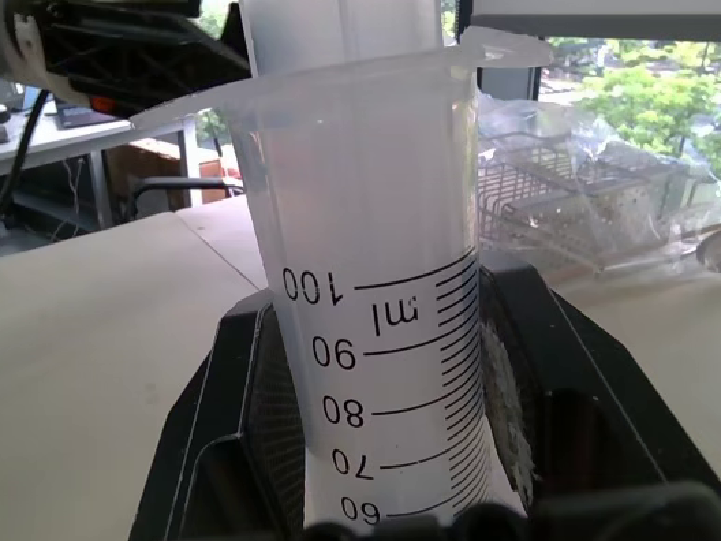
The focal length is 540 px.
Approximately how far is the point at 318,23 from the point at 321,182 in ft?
0.066

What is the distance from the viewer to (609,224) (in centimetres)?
44.5

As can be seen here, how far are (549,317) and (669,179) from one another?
0.434 m

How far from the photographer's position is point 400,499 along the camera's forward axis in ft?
0.281

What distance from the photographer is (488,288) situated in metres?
0.081

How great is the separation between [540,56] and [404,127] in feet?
0.060

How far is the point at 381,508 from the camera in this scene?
3.40 inches

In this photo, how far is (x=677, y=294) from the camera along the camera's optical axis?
47.3 cm

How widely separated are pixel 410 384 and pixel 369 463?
0.051 ft

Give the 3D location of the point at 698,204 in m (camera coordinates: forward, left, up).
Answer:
(0.440, -0.266, 0.052)

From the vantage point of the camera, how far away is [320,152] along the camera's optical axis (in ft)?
0.223

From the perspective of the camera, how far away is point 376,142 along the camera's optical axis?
0.068 m

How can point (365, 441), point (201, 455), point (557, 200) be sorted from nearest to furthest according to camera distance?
point (201, 455)
point (365, 441)
point (557, 200)

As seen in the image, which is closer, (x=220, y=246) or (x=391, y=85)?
(x=391, y=85)

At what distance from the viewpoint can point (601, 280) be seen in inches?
17.39

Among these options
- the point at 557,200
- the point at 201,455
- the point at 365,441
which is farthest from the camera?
the point at 557,200

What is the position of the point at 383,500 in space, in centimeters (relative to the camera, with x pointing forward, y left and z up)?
(8.6, -0.4, -3.7)

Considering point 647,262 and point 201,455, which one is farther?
point 647,262

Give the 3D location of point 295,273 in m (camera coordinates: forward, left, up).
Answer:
(0.075, 0.009, 0.000)

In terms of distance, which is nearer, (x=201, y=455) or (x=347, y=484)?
(x=201, y=455)

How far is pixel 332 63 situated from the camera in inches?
2.73

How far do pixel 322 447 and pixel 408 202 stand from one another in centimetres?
4.1
